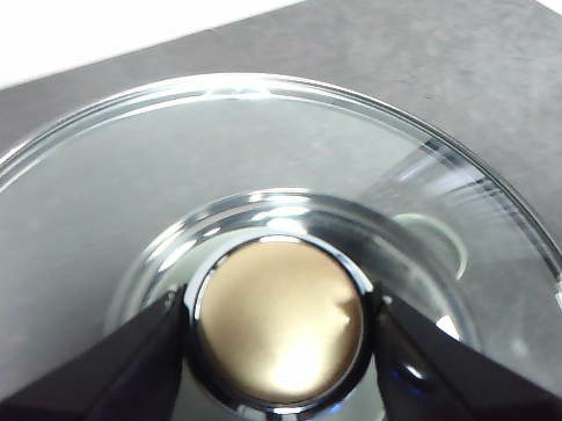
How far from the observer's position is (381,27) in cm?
79.9

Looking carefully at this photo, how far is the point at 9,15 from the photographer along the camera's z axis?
61.4cm

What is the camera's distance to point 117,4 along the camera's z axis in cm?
67.6

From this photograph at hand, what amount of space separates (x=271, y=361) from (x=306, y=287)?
22mm

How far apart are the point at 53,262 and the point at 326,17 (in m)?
0.537

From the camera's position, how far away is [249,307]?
5.51 inches

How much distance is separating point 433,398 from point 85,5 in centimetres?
67.8

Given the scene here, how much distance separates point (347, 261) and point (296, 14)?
72.4cm

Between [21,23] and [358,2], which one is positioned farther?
[358,2]

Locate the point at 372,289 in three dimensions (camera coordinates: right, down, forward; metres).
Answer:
(0.026, 0.022, 0.148)

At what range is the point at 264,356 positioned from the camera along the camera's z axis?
0.442 feet

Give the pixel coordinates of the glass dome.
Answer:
[73,208]

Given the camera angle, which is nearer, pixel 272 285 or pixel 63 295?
pixel 272 285

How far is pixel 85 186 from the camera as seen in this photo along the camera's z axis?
53.3 cm

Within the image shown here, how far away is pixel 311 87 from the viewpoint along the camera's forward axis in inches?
9.98

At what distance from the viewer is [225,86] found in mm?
269

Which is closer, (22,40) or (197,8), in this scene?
(22,40)

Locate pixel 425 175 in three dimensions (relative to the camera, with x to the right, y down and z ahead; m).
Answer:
(0.075, -0.018, 0.274)
